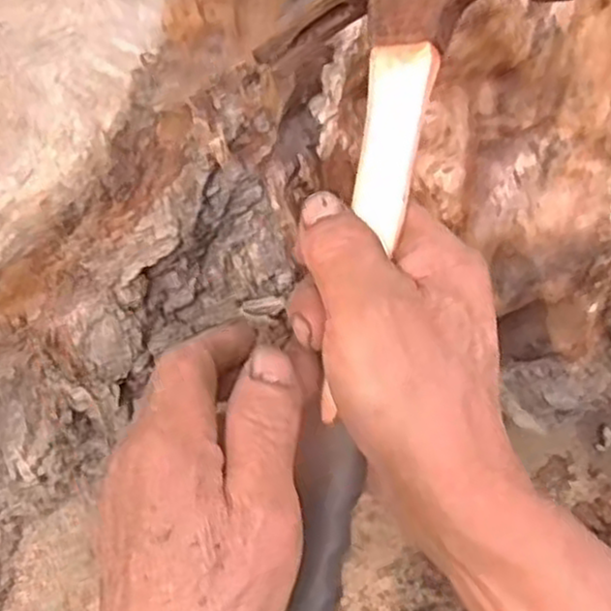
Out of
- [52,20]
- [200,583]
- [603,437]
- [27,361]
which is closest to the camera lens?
[200,583]

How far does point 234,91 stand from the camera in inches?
13.43

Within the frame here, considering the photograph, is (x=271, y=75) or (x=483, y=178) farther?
(x=483, y=178)

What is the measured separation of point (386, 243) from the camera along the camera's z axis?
0.31 m

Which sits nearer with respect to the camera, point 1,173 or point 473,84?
point 1,173

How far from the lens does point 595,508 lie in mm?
816

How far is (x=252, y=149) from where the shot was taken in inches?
14.43

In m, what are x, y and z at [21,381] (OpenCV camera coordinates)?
(-0.150, 0.040, 0.403)

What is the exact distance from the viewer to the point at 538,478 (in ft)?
2.77

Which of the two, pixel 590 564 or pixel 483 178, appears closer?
pixel 590 564

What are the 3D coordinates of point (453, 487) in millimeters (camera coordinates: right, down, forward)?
(51, 63, 266)

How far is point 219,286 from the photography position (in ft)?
1.34

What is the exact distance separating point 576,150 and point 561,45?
75mm

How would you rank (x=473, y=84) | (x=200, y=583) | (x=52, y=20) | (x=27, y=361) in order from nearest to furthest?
(x=200, y=583)
(x=52, y=20)
(x=27, y=361)
(x=473, y=84)

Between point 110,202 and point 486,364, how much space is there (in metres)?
0.19

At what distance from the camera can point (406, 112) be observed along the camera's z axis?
312mm

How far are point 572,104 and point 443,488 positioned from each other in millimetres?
343

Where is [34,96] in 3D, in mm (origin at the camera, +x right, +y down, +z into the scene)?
(-129, -99, 366)

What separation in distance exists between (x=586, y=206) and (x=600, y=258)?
40 millimetres

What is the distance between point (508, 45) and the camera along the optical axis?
1.624 ft

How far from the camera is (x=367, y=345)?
26.7 centimetres

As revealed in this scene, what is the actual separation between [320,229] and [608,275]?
0.35 meters

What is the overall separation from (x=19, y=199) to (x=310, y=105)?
161 millimetres
